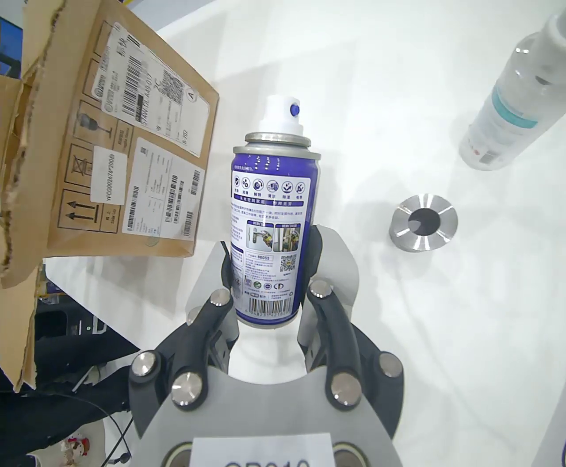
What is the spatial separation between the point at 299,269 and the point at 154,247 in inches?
8.49

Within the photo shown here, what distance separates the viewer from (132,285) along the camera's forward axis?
368 millimetres

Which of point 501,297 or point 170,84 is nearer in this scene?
point 501,297

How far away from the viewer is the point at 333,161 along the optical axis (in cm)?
22.4

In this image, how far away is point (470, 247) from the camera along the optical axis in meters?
0.17

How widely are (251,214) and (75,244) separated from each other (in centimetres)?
19.2

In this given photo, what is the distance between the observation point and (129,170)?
0.686 ft

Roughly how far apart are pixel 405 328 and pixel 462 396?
0.07 meters

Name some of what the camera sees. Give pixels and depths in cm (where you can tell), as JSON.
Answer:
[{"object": "metal disc", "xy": [424, 223], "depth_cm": 13.9}, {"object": "upright blue spray can", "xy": [274, 199], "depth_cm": 8.6}, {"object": "white bottle", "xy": [508, 120]}]

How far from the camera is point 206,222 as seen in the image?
0.30 metres

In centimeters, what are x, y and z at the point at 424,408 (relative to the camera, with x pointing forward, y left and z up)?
(17.2, -12.5, -15.1)

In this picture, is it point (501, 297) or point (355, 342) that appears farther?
point (501, 297)

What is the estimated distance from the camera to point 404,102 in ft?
0.64

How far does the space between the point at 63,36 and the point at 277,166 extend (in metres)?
0.21

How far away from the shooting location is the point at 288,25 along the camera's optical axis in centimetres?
25.9

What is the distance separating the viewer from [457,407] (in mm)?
161

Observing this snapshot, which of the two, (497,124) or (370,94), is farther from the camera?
(370,94)

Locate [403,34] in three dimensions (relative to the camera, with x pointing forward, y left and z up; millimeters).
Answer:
(198, -127, 197)
